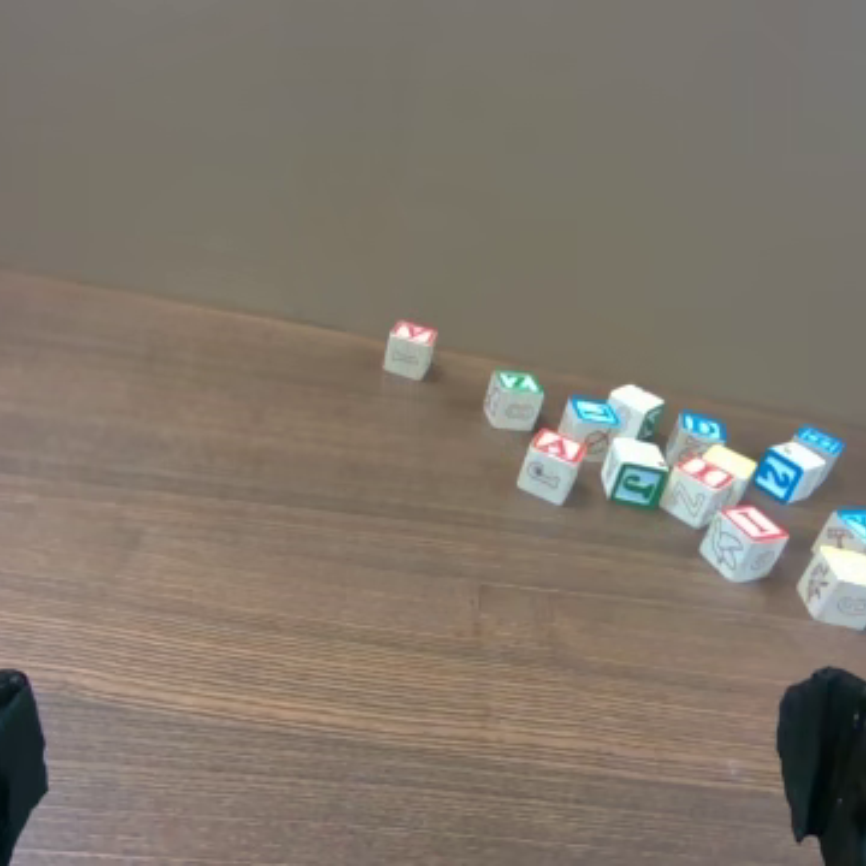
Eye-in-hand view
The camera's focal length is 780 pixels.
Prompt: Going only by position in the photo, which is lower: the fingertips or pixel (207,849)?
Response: Pixel (207,849)

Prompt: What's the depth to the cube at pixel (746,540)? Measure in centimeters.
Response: 42.7 centimetres

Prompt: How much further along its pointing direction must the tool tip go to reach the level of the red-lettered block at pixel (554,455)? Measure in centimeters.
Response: 33.7 centimetres

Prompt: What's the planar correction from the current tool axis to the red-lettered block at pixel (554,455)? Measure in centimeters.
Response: Right by 7.4 centimetres; down by 14.1 centimetres

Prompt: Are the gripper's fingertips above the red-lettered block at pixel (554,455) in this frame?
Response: No

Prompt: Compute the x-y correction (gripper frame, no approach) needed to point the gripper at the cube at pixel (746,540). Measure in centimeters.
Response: Right by 17.5 centimetres; down by 16.7 centimetres

